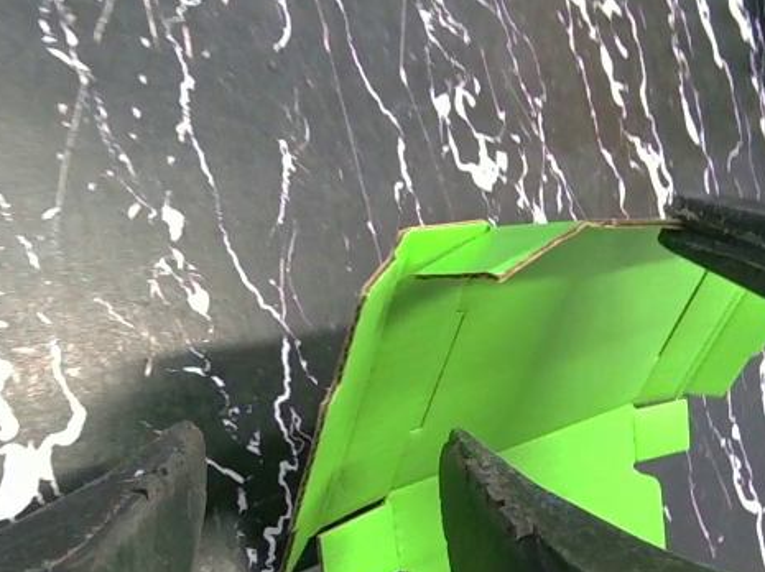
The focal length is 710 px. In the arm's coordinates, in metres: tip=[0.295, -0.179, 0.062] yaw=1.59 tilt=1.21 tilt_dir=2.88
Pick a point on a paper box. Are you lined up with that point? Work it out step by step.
Paper box: at (540, 336)
Going straight down, the gripper lands at: (215, 461)
Offset right in the image ≈ 0.068 m
Offset up in the image ≈ 0.033 m
Image right, in the arm's axes = (cos(yaw), sin(yaw)) = (cos(1.59), sin(1.59)) = (-0.019, 1.000)
Image up, in the arm's axes = (-sin(yaw), cos(yaw)) = (-1.000, -0.019)
Move = offset right × image right + offset up × image up = 0.068 × (-0.019, 1.000) + 0.033 × (-1.000, -0.019) = (-0.034, 0.067) m
New position = tip + move = (0.295, -0.179) + (-0.034, 0.067) = (0.261, -0.112) m
Length of the move = √((-0.034)² + 0.067²) = 0.075 m
Lined up (within 0.02 m)? 0.075 ≥ 0.02, so no
